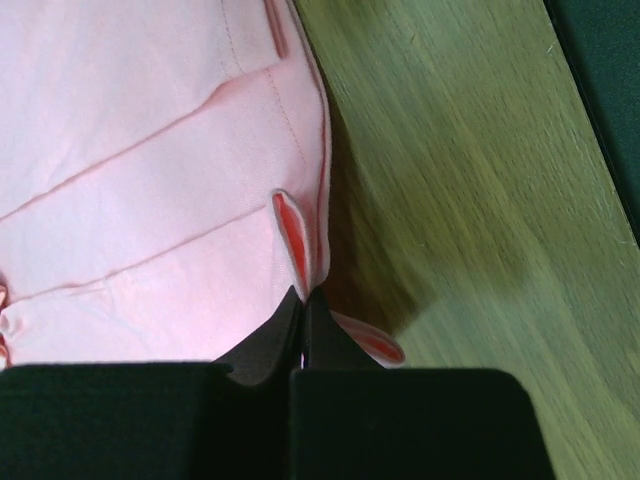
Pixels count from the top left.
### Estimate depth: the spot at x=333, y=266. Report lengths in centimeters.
About 17.1 centimeters from the camera.

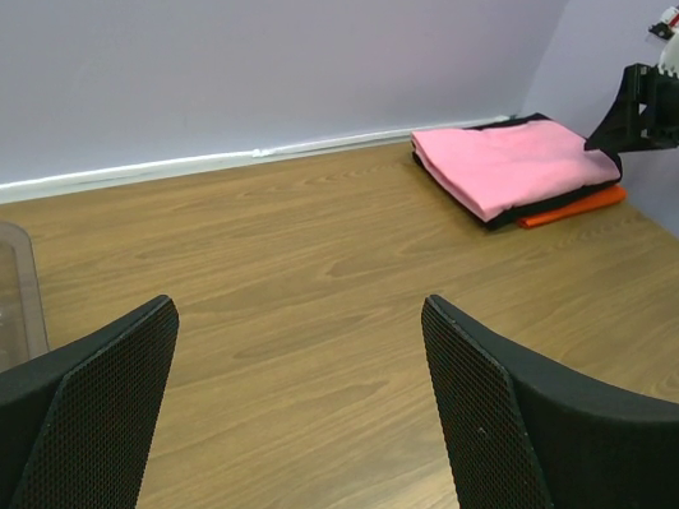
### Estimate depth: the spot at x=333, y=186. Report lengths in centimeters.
About 71.8 centimeters from the camera.

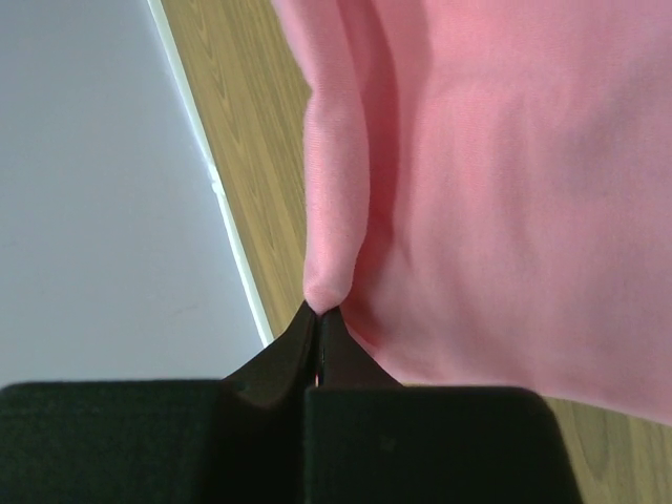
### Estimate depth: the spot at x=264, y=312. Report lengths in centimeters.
About 43.4 centimeters from the camera.

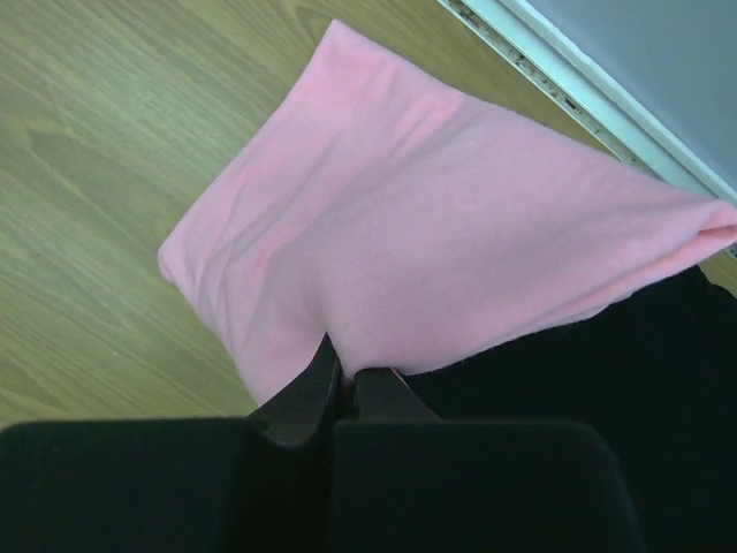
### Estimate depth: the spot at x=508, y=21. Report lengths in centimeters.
About 31.2 centimeters from the camera.

